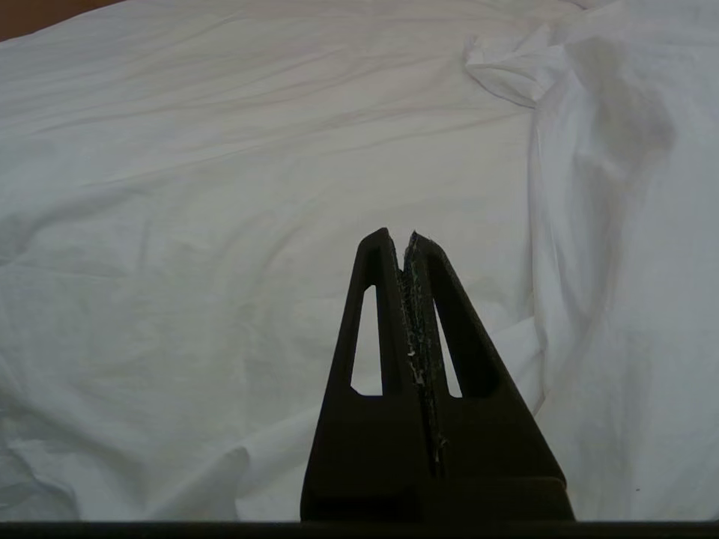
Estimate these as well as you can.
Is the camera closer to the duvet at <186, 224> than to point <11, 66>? yes
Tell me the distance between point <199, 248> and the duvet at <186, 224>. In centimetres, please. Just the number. 2.5
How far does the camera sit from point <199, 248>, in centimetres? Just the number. 39.1
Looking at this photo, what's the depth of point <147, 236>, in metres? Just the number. 0.395
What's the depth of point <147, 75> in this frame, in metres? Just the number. 0.666
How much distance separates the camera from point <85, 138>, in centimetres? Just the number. 45.3
